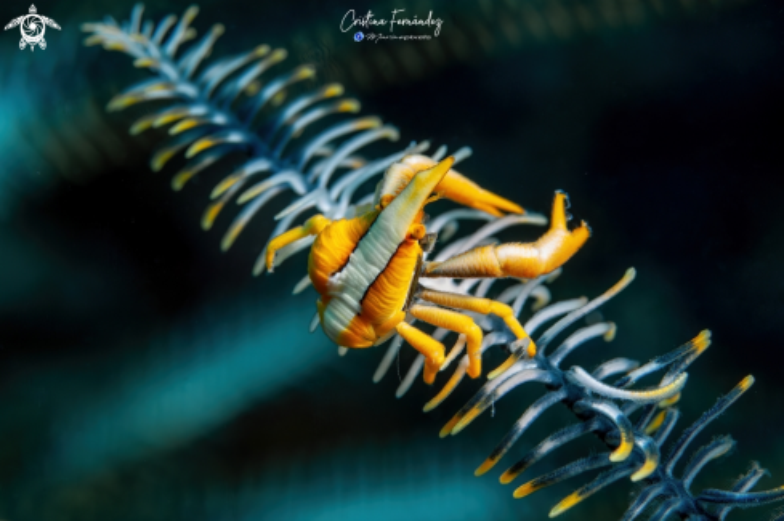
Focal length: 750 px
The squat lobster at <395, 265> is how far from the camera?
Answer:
34 mm
